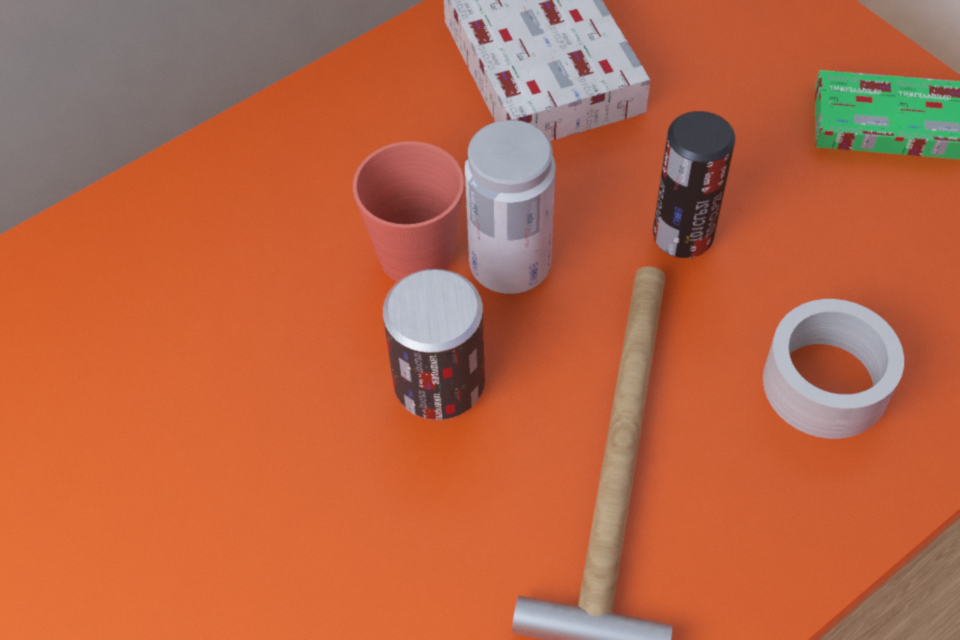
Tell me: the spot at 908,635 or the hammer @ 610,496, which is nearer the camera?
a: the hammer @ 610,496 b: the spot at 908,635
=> a
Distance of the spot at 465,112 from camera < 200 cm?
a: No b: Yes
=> b
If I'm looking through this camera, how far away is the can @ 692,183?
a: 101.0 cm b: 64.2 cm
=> a
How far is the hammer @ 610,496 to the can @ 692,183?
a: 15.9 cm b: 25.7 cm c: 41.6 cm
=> b
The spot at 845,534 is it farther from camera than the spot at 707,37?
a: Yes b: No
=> b
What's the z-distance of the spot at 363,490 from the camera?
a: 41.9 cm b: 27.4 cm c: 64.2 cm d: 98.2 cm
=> d
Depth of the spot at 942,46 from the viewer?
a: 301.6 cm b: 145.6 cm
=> b
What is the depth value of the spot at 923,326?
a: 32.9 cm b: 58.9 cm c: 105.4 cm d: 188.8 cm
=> c
